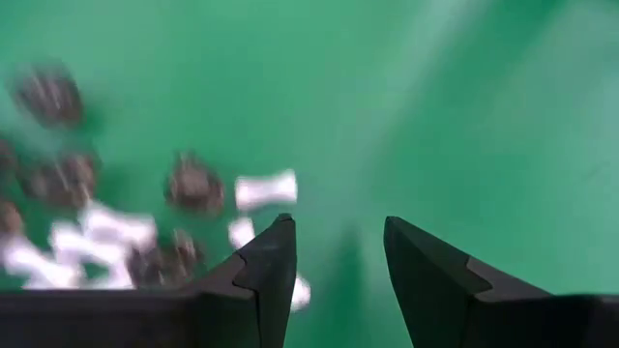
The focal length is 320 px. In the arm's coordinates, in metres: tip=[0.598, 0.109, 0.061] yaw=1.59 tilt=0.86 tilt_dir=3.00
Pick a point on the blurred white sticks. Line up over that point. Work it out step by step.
Blurred white sticks: at (265, 188)
Where the gripper would land: (326, 247)
Offset right in the image ≈ -0.027 m
Offset up in the image ≈ 0.023 m
Image right, in the arm's axes = (cos(yaw), sin(yaw)) = (cos(1.59), sin(1.59)) = (-0.019, 1.000)
Image up, in the arm's axes = (-sin(yaw), cos(yaw)) = (-1.000, -0.019)
Move = offset right × image right + offset up × image up = -0.027 × (-0.019, 1.000) + 0.023 × (-1.000, -0.019) = (-0.022, -0.027) m
New position = tip + move = (0.598, 0.109) + (-0.022, -0.027) = (0.576, 0.082) m
Length of the move = √((-0.022)² + (-0.027)²) = 0.035 m
Lined up to begin with (within 0.02 m)? 0.035 ≥ 0.02, so no
